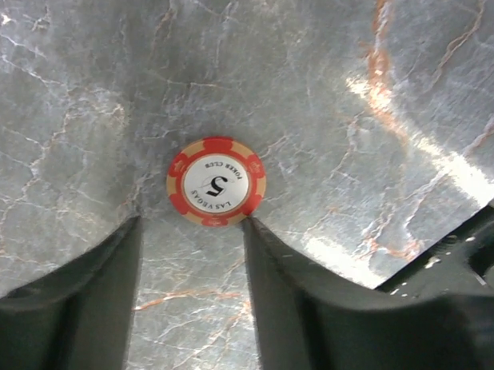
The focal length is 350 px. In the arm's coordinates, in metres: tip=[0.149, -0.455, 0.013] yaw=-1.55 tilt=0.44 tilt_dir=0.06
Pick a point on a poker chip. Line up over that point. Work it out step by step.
Poker chip: pixel (216, 182)
Where the gripper would land: (192, 225)
Gap right in the image ≈ 0.009 m
Gap up in the image ≈ 0.021 m
Image right, in the arm's axes = (cos(yaw), sin(yaw)) = (cos(-1.55), sin(-1.55)) = (0.021, -1.000)
Image up, in the arm's axes = (-sin(yaw), cos(yaw)) = (1.000, 0.021)
Move = gap right × image right + gap up × image up = 0.009 × (0.021, -1.000) + 0.021 × (1.000, 0.021) = (0.021, -0.009) m
Goal = tip + move = (0.149, -0.455) + (0.021, -0.009) = (0.170, -0.464) m
Length of the move = √(0.021² + (-0.009)²) = 0.023 m
Already lined up (within 0.02 m)? 0.023 ≥ 0.02, so no
